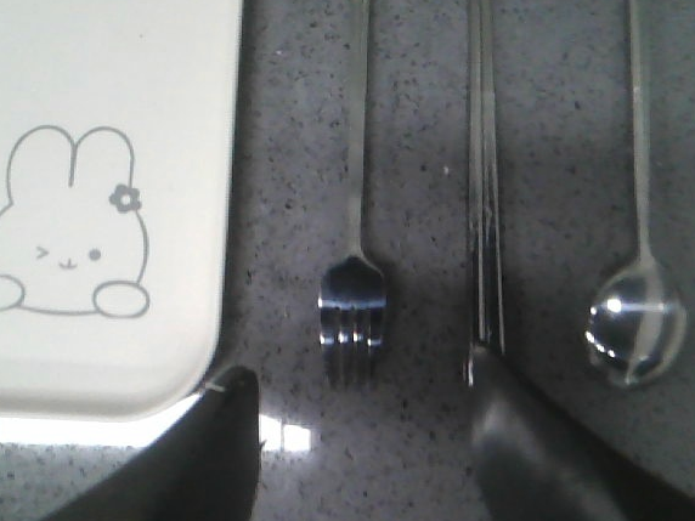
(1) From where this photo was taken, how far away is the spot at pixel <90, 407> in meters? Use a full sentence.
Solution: Looking through the camera, the spot at pixel <90, 407> is about 0.221 m away.
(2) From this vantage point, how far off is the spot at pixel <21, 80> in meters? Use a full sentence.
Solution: Looking through the camera, the spot at pixel <21, 80> is about 0.234 m away.
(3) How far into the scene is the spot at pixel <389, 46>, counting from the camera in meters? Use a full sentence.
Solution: The distance between the lens and the spot at pixel <389, 46> is 0.238 m.
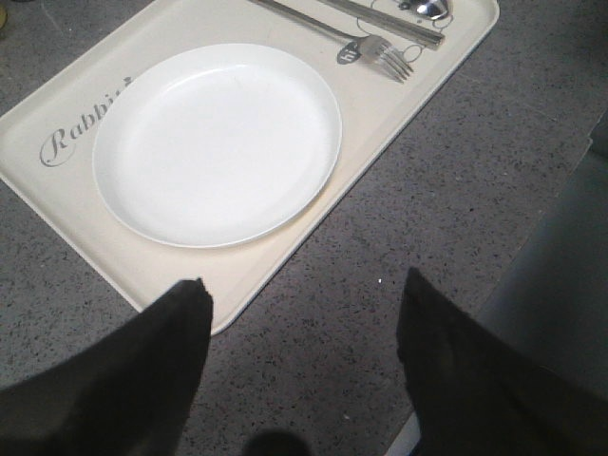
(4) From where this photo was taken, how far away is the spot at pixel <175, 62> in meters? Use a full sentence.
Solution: Looking through the camera, the spot at pixel <175, 62> is about 0.386 m away.
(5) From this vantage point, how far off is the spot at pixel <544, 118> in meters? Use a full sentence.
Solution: Looking through the camera, the spot at pixel <544, 118> is about 0.349 m away.
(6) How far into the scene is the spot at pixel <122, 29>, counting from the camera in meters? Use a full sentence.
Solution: The distance between the lens and the spot at pixel <122, 29> is 0.425 m.
